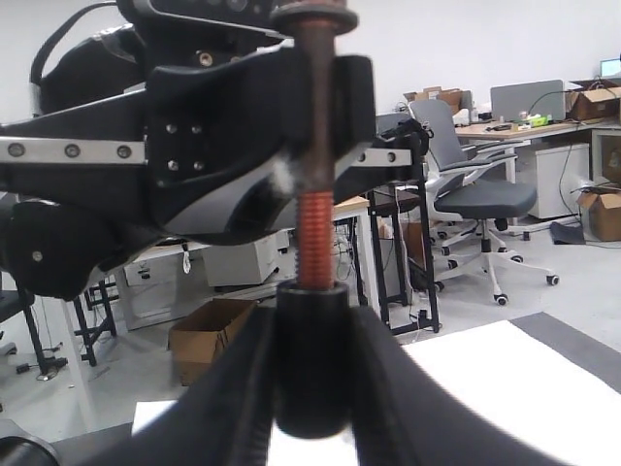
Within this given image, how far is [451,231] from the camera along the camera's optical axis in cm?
340.5

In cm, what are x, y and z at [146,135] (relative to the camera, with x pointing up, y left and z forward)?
(2.6, 5.6, 16.2)

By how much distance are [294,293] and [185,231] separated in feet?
0.22

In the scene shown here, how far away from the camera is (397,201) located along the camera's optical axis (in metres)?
2.14

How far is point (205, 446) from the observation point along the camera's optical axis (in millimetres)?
63

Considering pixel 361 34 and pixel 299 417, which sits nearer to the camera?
pixel 299 417

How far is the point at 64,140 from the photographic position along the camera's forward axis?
0.499ft

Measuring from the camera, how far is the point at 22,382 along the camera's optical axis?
7.857 feet

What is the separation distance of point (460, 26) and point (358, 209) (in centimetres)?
328.6

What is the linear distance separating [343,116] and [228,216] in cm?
6.0

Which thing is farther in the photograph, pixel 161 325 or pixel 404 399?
pixel 161 325

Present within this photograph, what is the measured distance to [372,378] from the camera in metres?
0.09

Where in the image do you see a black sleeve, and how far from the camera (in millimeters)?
(310,389), 106 millimeters

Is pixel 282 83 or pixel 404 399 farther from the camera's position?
pixel 282 83

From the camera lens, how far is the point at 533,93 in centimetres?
346.3

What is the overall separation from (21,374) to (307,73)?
9.648 feet

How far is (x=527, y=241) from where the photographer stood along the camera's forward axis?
323.0 centimetres

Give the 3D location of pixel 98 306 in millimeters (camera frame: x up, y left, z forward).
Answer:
(-599, 1341, 3023)
